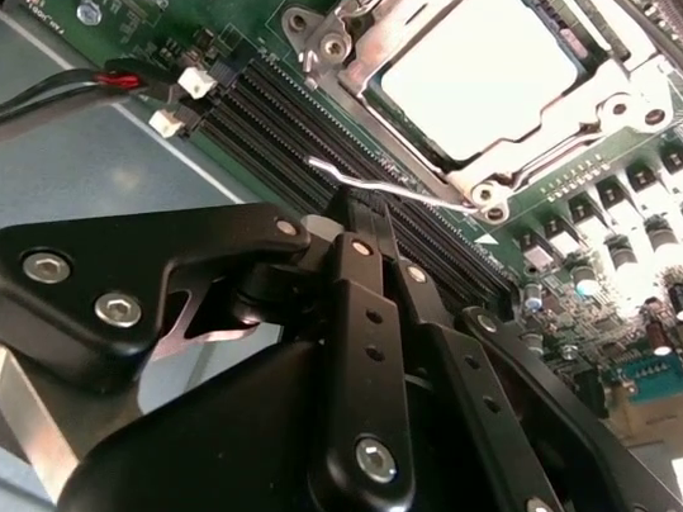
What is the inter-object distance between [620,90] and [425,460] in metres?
0.118

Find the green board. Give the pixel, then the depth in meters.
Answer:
(170, 5), 0.150 meters

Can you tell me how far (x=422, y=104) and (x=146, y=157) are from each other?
0.097 metres

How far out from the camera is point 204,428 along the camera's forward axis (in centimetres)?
6.4

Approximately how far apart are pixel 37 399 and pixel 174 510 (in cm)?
2.7

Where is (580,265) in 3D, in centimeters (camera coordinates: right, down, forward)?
(9.0, 0.3, 19.2)

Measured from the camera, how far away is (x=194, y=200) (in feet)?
0.595

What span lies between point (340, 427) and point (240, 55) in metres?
0.121

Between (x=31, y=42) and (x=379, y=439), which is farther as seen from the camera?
(x=31, y=42)

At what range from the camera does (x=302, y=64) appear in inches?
6.10

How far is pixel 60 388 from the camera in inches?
2.67

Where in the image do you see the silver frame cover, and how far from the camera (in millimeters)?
[403, 131], 162 millimeters

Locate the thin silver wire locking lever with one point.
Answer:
(390, 188)

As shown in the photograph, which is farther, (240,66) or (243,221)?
(240,66)

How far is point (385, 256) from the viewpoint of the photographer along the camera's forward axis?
12.8cm

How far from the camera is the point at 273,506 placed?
0.195ft

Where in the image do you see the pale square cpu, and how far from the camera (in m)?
(485,61), 0.139 m

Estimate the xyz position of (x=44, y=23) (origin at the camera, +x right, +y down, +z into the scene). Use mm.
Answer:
(-100, -79, 161)

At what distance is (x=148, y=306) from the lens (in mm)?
75

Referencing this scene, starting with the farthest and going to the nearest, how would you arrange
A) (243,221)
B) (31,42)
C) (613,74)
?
(31,42) → (613,74) → (243,221)

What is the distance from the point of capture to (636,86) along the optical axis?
0.141 metres
